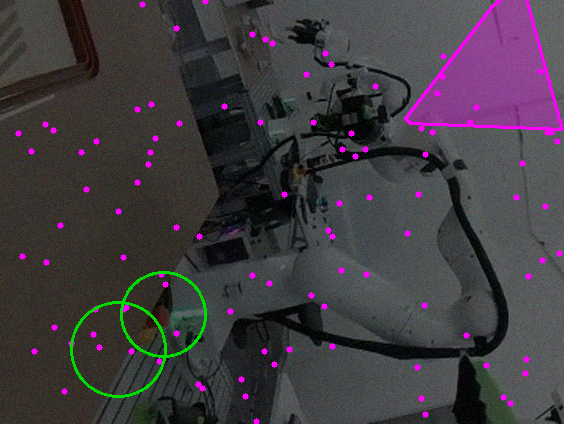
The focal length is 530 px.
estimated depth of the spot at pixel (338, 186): 355 cm.
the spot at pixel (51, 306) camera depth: 53 cm.
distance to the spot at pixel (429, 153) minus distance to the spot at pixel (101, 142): 37 cm.
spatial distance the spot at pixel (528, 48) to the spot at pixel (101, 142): 424 cm.
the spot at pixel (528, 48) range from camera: 402 cm.
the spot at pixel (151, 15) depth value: 101 cm.
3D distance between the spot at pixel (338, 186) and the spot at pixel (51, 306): 310 cm.
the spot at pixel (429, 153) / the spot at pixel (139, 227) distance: 62 cm.
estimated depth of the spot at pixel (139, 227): 78 cm.
